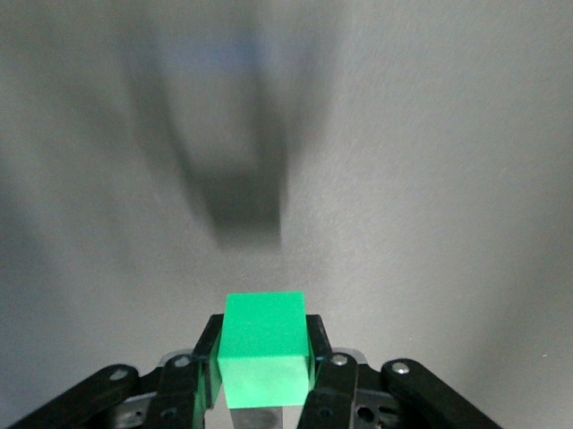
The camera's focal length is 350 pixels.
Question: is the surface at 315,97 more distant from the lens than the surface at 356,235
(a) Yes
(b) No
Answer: (b)

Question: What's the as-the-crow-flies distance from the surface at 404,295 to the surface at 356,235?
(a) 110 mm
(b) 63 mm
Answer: (b)

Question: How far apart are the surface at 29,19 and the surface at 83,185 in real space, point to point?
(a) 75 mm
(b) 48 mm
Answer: (a)

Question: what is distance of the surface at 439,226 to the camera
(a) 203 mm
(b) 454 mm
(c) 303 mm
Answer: (a)

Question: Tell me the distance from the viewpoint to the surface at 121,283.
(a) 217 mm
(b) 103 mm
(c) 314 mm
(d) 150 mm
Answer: (a)

